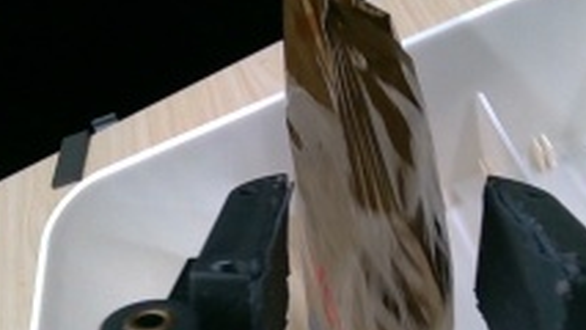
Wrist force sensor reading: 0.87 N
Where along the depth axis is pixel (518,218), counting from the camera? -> around 8.5 cm
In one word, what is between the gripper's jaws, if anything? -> Wrapper
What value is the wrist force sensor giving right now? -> The wrist force sensor reads 0.87 N.
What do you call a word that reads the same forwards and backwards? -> A palindrome
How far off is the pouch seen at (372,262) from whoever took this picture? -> around 10.7 cm
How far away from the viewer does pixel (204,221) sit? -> around 26.0 cm
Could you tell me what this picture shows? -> A shiny, crinkled wrapper stands between two dark gripper jaws above a white bin on a light wooden surface.
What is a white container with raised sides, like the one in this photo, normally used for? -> Holding or storing things
